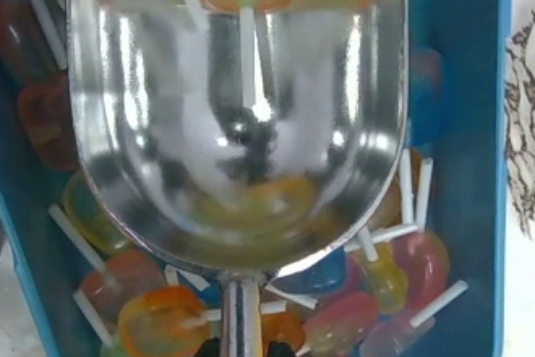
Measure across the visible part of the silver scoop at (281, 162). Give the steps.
Real span ≈ 5.6 cm
Opposite edges: (81, 162), (396, 162)
Span in pixels = 396 - 81 = 315 px
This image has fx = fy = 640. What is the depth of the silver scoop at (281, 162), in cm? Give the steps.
Depth = focal length × real span / span in pixels = 640 × 5.6 / 315 = 11.4 cm
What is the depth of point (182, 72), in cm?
10.8
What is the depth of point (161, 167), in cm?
11.1
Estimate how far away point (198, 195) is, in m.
0.112
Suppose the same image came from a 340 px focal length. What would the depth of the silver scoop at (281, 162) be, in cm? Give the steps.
Depth = focal length × real span / span in pixels = 340 × 5.6 / 315 = 6.0 cm
